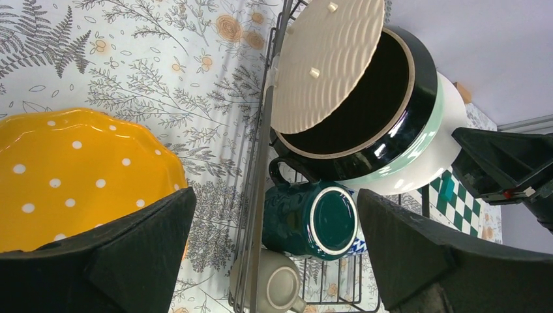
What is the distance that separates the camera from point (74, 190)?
0.26m

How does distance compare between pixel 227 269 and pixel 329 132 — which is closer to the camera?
pixel 329 132

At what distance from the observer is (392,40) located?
0.29 meters

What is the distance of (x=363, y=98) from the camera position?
287 mm

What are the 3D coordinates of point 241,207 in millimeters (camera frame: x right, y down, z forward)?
(-46, 60, 353)

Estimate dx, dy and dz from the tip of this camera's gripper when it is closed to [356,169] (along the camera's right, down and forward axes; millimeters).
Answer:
(82, -9, 135)

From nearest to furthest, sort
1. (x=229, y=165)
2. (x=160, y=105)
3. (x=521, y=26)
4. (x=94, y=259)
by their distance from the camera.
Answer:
1. (x=94, y=259)
2. (x=160, y=105)
3. (x=229, y=165)
4. (x=521, y=26)

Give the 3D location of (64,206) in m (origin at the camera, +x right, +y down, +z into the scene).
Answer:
(-0.191, 0.042, 0.249)

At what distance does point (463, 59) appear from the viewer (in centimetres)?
65.9

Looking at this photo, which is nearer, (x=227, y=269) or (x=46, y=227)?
(x=46, y=227)

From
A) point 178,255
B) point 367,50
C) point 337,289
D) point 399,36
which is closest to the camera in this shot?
point 178,255

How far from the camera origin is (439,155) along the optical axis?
314 millimetres

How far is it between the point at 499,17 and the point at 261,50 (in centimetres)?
48.8

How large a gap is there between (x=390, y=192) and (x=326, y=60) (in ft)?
0.55

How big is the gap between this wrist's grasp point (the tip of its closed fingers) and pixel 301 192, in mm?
143

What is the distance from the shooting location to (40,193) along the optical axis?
24.1 centimetres

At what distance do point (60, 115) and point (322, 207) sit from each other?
257 mm

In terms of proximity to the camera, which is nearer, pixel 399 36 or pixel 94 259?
pixel 94 259

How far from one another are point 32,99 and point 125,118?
77 mm

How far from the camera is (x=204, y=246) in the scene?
32.0cm

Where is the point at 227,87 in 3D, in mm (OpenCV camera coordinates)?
(-67, -95, 371)

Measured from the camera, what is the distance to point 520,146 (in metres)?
0.29

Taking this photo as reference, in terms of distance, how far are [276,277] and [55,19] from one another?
0.34m

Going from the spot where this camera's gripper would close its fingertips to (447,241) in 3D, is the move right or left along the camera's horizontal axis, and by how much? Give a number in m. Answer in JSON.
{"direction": "right", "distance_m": 0.049}

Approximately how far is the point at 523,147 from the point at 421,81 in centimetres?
13.5

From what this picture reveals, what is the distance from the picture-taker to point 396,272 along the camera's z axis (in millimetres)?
100

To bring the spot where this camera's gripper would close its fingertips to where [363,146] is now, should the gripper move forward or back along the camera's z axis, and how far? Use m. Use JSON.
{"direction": "forward", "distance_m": 0.122}
